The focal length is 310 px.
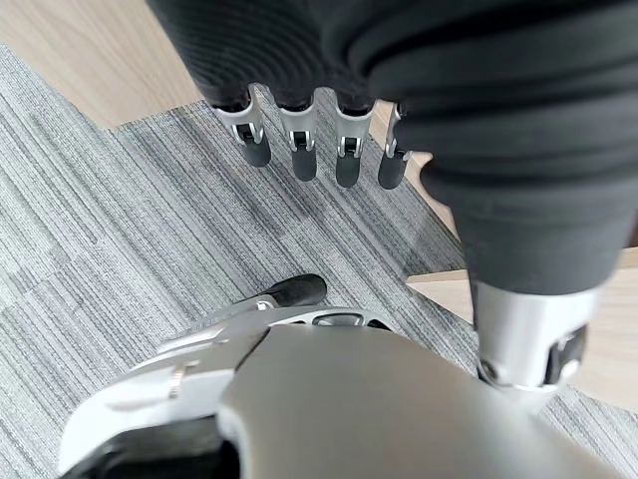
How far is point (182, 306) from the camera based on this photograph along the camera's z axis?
0.58 m

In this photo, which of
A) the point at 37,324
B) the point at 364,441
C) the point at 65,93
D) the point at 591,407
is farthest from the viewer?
the point at 591,407

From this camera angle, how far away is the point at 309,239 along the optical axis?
2.020ft

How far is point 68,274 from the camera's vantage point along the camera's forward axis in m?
0.56

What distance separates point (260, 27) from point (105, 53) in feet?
1.60

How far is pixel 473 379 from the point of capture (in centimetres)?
8.1

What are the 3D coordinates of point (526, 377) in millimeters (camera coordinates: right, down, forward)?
(46, 28, 71)

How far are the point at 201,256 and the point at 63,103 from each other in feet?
1.31

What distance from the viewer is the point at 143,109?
526 mm

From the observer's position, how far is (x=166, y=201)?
23.55 inches

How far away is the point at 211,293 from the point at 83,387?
0.26 m

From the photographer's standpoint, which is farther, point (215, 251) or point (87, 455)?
point (215, 251)

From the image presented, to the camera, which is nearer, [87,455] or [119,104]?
[87,455]

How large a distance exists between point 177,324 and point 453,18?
621mm

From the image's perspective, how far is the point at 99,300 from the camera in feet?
1.85

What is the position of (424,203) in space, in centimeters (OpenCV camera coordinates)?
(20.3, -11.0, 64.6)

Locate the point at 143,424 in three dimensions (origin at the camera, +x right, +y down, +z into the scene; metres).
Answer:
(-0.053, 0.048, 0.091)

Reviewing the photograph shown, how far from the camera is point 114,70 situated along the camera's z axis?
0.44 metres

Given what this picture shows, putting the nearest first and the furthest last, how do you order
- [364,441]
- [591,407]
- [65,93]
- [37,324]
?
[364,441], [65,93], [37,324], [591,407]

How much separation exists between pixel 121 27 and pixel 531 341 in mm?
525

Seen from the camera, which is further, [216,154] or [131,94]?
[216,154]

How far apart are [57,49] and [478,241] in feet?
1.75

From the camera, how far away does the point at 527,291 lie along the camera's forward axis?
6.1cm
